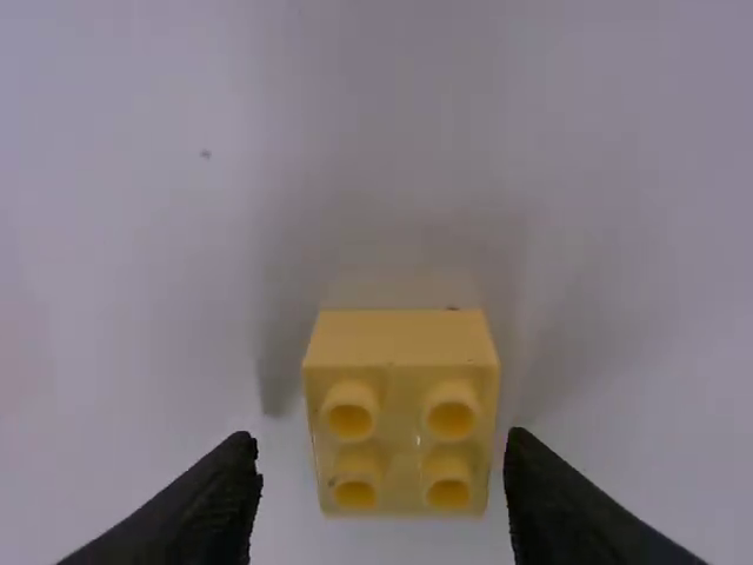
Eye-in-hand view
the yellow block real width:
3.1 cm
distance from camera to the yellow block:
7.5 cm
